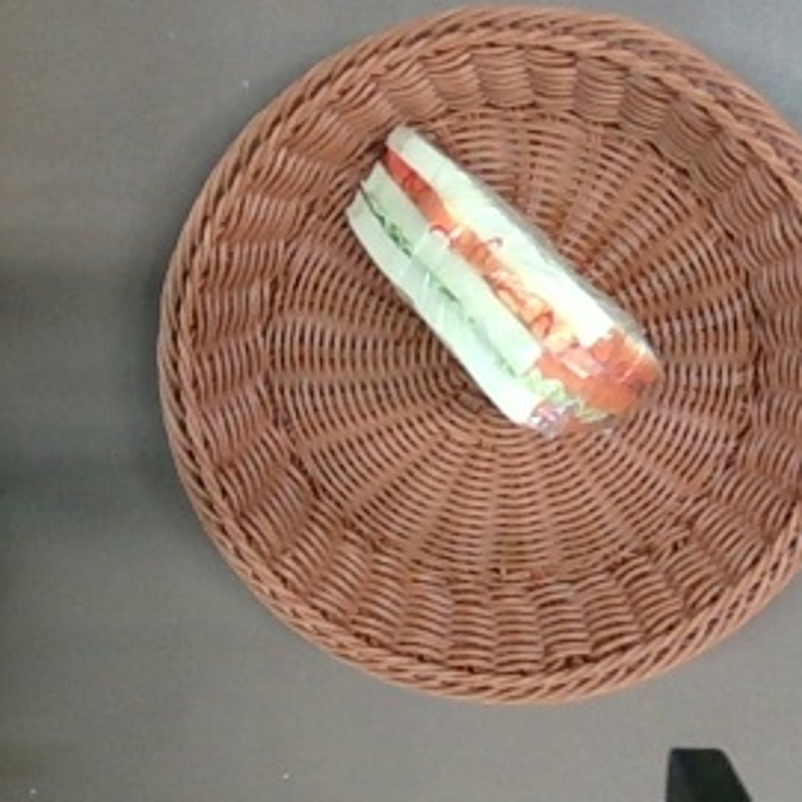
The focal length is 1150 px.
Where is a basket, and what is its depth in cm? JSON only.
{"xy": [469, 557], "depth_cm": 53.8}
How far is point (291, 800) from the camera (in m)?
0.593
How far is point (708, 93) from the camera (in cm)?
43.8
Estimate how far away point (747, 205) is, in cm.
47.3
